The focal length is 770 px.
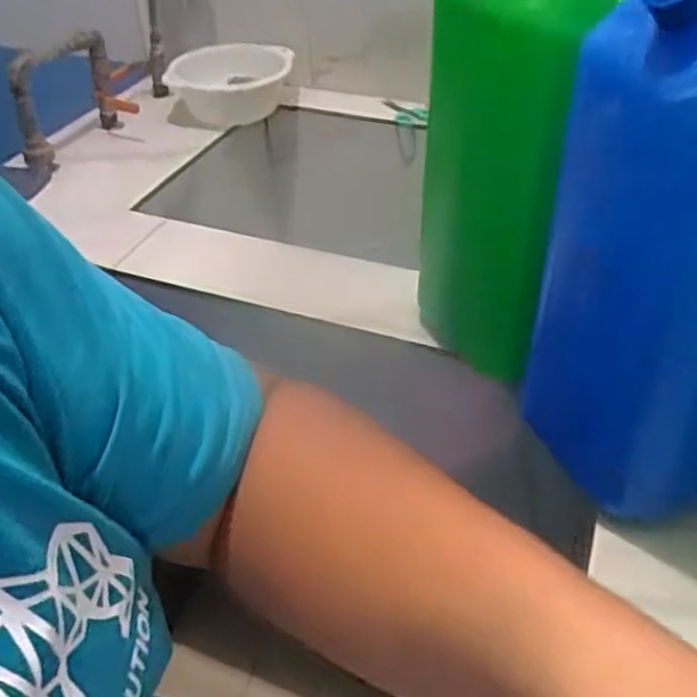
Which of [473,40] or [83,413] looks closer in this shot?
[83,413]

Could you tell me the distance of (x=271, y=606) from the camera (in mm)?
335

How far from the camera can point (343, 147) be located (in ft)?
4.510

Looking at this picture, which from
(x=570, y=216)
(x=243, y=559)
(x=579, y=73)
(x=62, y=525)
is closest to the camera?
(x=62, y=525)

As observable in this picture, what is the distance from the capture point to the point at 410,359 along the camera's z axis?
33.13 inches

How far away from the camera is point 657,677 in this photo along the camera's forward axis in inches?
7.71

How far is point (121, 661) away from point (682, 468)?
1.716 feet

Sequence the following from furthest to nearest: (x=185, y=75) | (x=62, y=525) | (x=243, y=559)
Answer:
1. (x=185, y=75)
2. (x=243, y=559)
3. (x=62, y=525)

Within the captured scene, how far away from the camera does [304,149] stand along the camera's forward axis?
1.423 metres

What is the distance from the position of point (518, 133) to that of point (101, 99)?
2.500 ft

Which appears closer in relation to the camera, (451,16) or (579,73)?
(579,73)

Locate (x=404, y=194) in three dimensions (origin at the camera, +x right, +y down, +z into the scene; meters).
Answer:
(0.100, -0.276, 1.366)

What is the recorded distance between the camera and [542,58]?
1.992 ft

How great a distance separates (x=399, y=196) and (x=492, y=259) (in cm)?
39.7

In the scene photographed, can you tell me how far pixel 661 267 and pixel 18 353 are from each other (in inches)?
18.84

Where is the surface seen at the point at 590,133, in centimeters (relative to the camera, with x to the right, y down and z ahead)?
(16.2, -14.4, 51.5)

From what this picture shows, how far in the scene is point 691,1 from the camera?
0.436 m

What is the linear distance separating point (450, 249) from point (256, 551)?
792 millimetres

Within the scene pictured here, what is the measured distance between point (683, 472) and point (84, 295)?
1.800ft

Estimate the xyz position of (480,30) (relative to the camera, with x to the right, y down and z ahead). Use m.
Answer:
(0.110, -0.267, 0.638)

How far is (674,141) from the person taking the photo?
0.483 m

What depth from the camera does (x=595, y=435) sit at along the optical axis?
2.310ft

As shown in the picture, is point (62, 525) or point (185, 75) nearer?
point (62, 525)
